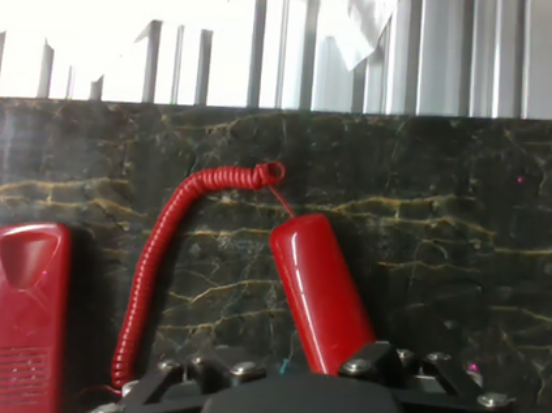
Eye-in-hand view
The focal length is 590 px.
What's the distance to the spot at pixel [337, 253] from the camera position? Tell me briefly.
Estimated at 0.398 m.
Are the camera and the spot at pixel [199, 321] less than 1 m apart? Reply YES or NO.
YES.
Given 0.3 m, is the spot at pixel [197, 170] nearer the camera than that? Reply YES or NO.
NO.
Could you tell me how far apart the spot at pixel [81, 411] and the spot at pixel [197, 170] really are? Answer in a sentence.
I get 0.189 m.
